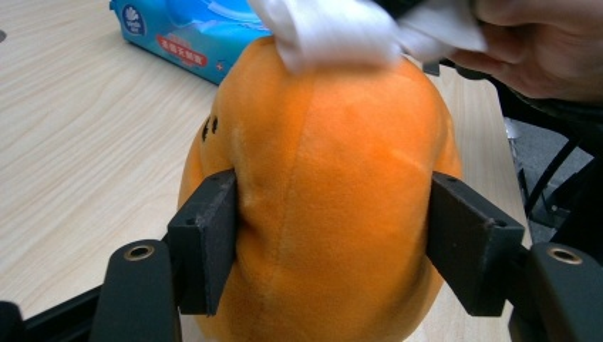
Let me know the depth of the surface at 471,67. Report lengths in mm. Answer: 172 mm.
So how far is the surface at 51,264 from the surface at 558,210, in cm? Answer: 155.0 cm.
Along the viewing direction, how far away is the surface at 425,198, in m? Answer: 0.084 m.
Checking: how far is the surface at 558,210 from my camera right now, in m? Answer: 1.205 m.
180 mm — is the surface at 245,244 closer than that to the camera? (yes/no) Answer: Yes.
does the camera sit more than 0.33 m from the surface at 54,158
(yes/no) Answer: No.
